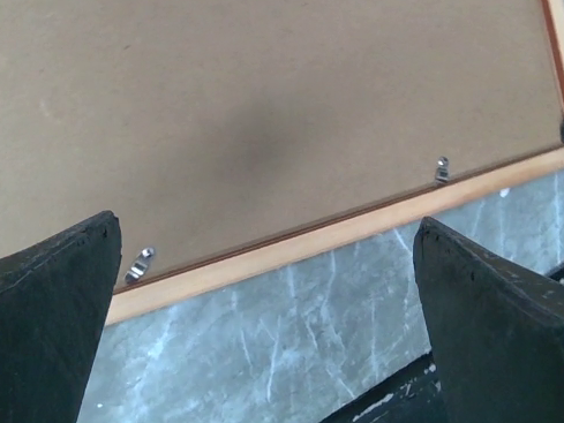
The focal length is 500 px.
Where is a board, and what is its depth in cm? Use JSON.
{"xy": [204, 61], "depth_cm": 29.3}
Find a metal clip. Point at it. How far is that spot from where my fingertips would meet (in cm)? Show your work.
Where the fingertips would meet: pixel (266, 224), depth: about 14.9 cm
Metal clip: pixel (143, 259), depth: about 28.3 cm
Forward = object depth - fingertip depth = 28.3 - 14.9 = 13.4 cm
Right of the fingertips: about -7.6 cm
Down from the fingertips: about 3.6 cm
Straight-line distance = sqrt(forward^2 + right^2 + down^2) = sqrt(13.4^2 + (-7.6)^2 + 3.6^2) = 15.8 cm
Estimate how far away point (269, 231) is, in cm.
30.5
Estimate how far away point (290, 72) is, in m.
0.31
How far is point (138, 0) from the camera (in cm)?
28.3
